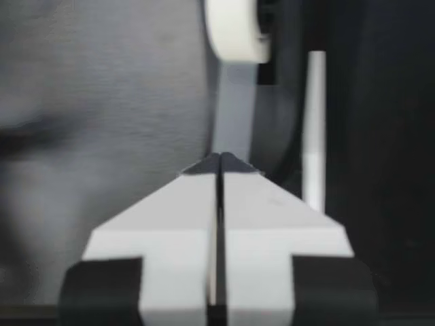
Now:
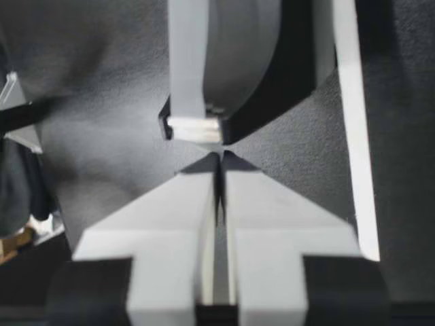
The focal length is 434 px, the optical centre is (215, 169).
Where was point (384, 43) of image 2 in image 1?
[342, 141]
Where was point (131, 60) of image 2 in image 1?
[118, 119]
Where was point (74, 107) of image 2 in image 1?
[34, 150]
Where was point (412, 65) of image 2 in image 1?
[358, 158]
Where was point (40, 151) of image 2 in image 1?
out of view
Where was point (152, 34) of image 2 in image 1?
[147, 102]
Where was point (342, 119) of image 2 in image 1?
[305, 188]
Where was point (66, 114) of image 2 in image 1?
[20, 155]
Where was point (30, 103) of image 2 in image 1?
out of view
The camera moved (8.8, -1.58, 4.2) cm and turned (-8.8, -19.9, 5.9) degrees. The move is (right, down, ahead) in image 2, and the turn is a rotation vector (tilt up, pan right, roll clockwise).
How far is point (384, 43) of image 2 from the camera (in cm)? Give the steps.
In image 1: (342, 141)
Lens distortion: small
Without the rotation = (342, 141) rotated by (8.8, 19.9, -5.9) degrees = (531, 35)
Disparity in x = 531 - 384 = 147 px
Pixels from centre = 531 - 215 = 316 px
Depth = (focal length * move right - pixels from centre * move ahead) / disparity = (434 * 8.8 - 316 * 4.2) / 147 = (3819.2 - 1327.2) / 147 = 2492 / 147 = 17.0 cm
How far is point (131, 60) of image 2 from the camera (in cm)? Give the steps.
In image 1: (118, 119)
Lens distortion: small
Without the rotation = (118, 119) rotated by (8.8, 19.9, -5.9) degrees = (262, 53)
Disparity in x = 262 - 131 = 131 px
Pixels from centre = 262 - 215 = 47 px
Depth = (focal length * move right - pixels from centre * move ahead) / disparity = (434 * 8.8 - 47 * 4.2) / 131 = (3819.2 - 197.4) / 131 = 3621.8 / 131 = 27.6 cm
